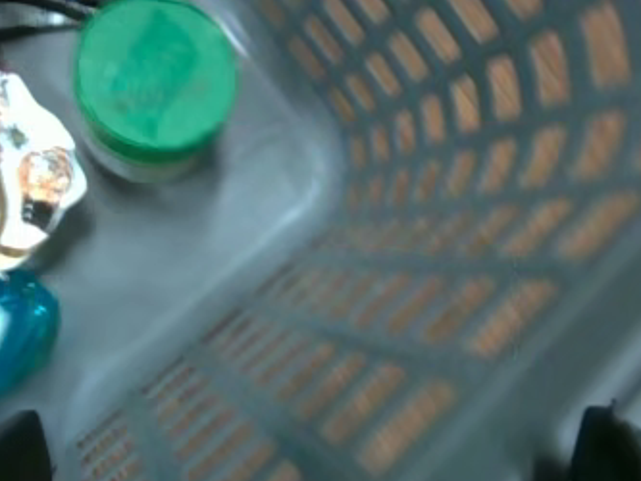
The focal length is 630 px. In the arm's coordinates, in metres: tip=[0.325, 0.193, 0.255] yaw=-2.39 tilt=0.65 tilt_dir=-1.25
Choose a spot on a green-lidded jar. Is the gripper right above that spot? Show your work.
Green-lidded jar: pixel (154, 77)
Going straight down, the gripper lands at: (169, 343)
Offset right in the picture ≈ -0.016 m
Offset up in the picture ≈ 0.110 m
Picture right, in the arm's axes = (cos(yaw), sin(yaw)) = (cos(-2.39), sin(-2.39)) = (-0.731, -0.683)
Picture up, in the arm's axes = (-sin(yaw), cos(yaw)) = (0.683, -0.731)
Move = offset right · picture right + offset up · picture up = -0.016 · (-0.731, -0.683) + 0.110 · (0.683, -0.731) = (0.087, -0.069) m
New position = tip + move = (0.325, 0.193) + (0.087, -0.069) = (0.412, 0.124) m
Length of the move = √(0.087² + (-0.069)²) = 0.111 m
Lined up (within 0.02 m)? 0.111 ≥ 0.02, so no
